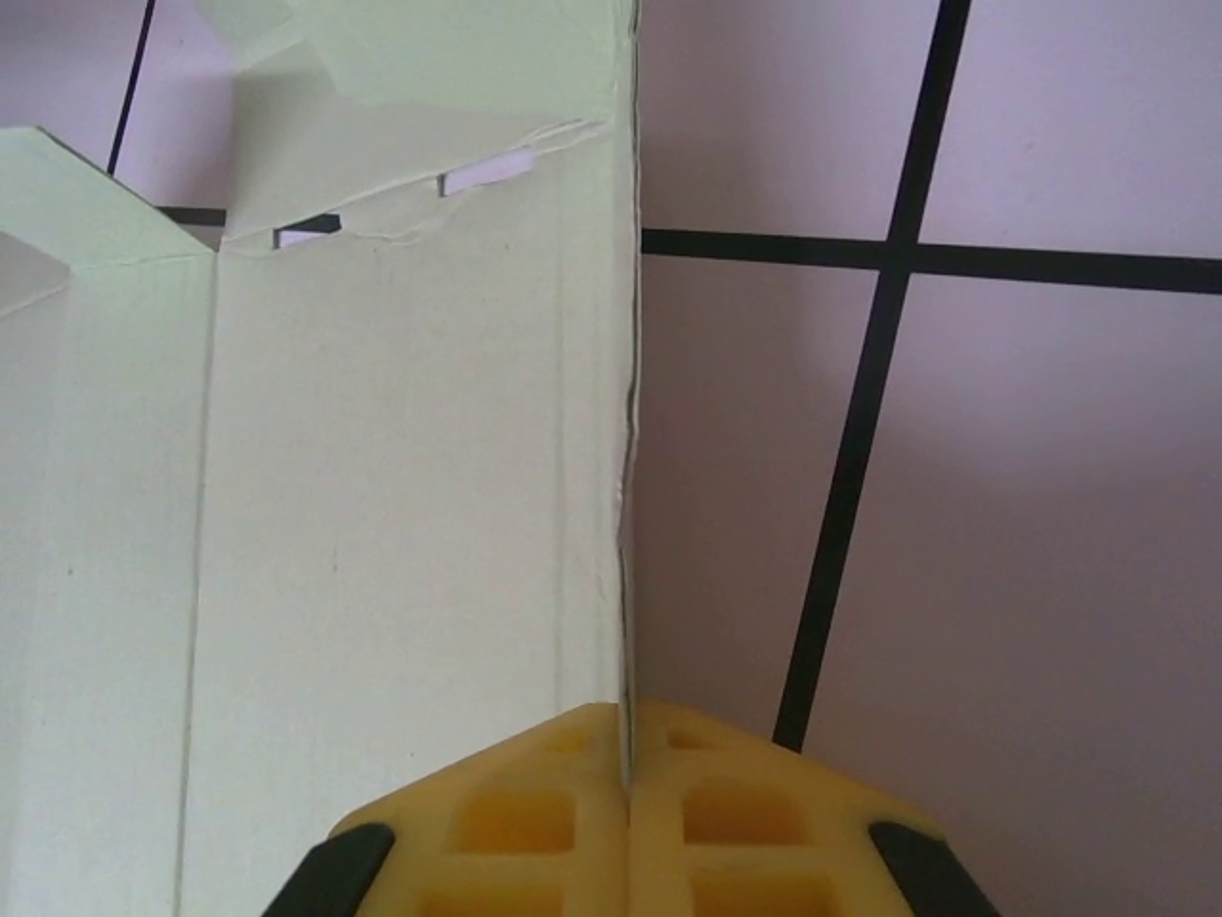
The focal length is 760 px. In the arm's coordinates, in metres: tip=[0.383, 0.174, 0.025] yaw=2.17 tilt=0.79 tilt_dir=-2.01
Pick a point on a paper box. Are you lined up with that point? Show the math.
Paper box: pixel (312, 476)
Going straight down, the gripper lands at: (668, 731)
Gap right in the picture: about -0.068 m
Gap up in the picture: about 0.042 m
Picture right, in the arm's axes = (cos(yaw), sin(yaw)) = (cos(2.17), sin(2.17)) = (-0.564, 0.826)
Picture up, in the arm's axes = (-sin(yaw), cos(yaw)) = (-0.826, -0.564)
Move = gap right * picture right + gap up * picture up = -0.068 * (-0.564, 0.826) + 0.042 * (-0.826, -0.564) = (0.004, -0.080) m
Goal = tip + move = (0.383, 0.174) + (0.004, -0.080) = (0.387, 0.094) m
Distance to move = sqrt(0.004^2 + (-0.080)^2) = 0.080 m
Lined up (within 0.02 m)? 0.080 >= 0.02, so no
